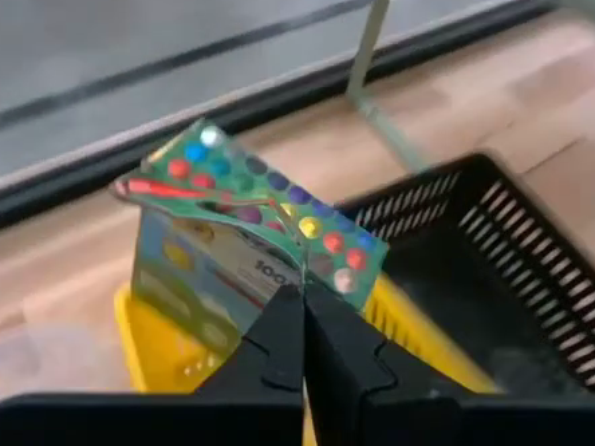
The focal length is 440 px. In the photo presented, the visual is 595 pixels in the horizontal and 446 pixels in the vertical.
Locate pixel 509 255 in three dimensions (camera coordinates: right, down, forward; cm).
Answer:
(12.4, 1.9, 26.5)

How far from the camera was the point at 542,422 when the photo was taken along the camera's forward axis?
0.120ft

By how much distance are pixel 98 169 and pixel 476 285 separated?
248mm

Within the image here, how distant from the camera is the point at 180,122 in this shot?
29.9 cm

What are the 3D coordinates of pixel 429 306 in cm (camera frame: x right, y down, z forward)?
(7.8, 4.9, 26.4)

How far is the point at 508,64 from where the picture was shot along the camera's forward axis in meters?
0.402

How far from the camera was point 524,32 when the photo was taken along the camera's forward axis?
433 mm

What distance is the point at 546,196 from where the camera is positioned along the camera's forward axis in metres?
0.323

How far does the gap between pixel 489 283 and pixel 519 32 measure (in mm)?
286

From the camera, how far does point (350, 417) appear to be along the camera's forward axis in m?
0.066

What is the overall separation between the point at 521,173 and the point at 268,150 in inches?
7.38

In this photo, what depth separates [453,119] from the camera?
0.356 metres

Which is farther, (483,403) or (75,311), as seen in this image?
(75,311)

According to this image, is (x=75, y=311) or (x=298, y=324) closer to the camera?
(x=298, y=324)

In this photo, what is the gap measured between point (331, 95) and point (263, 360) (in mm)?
310

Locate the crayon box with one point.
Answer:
(247, 249)

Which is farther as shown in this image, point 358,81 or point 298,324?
point 358,81

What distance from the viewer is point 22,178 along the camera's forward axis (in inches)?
10.17
